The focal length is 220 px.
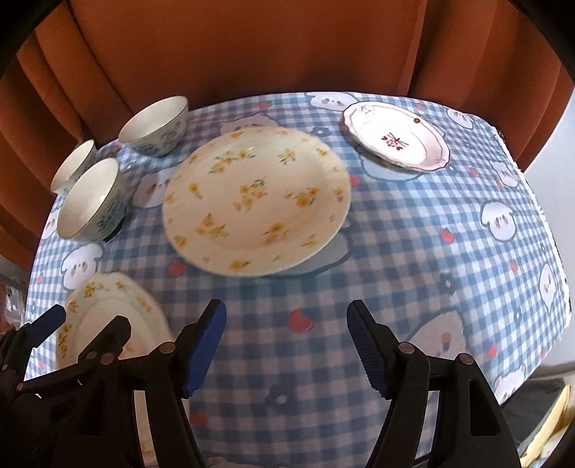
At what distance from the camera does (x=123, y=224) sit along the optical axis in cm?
25.0

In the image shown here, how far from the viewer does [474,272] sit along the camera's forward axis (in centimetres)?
20.3

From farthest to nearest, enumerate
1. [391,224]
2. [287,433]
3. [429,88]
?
[429,88] > [391,224] > [287,433]

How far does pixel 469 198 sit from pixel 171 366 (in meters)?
0.394

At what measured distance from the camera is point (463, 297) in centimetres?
19.1

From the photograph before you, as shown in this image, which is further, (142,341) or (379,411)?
(142,341)

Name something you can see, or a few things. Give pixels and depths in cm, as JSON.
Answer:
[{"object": "round floral plate", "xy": [257, 202], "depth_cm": 24.5}]

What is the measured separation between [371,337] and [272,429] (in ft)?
0.503

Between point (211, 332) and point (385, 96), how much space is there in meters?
0.502

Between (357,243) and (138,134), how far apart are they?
1.246 feet

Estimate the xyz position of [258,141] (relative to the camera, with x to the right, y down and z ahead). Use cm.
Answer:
(-3.5, -13.7, 26.3)

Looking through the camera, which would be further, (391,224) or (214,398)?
(391,224)

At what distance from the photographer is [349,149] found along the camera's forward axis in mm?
291

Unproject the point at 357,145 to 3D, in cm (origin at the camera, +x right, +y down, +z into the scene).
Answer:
(10.8, -15.3, 29.6)

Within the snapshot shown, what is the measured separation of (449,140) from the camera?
31.3 cm

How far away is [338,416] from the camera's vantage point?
0.153 metres

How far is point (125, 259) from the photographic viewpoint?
228 millimetres

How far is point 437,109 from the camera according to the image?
0.348 m
